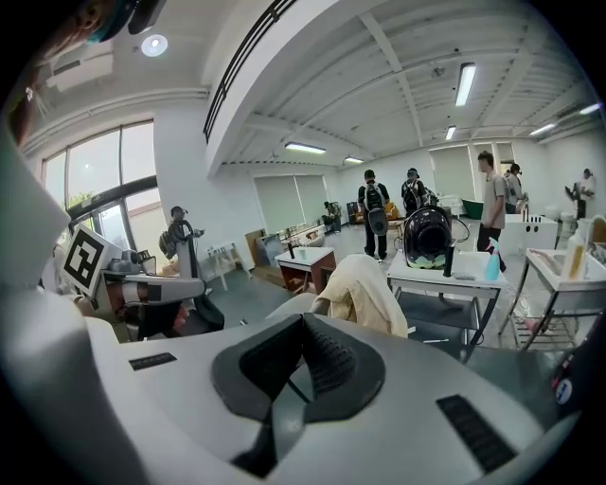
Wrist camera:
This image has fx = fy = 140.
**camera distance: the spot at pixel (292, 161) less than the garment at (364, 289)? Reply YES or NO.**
NO

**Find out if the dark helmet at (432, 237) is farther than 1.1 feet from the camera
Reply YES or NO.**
YES

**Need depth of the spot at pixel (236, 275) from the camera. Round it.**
Around 9 feet.

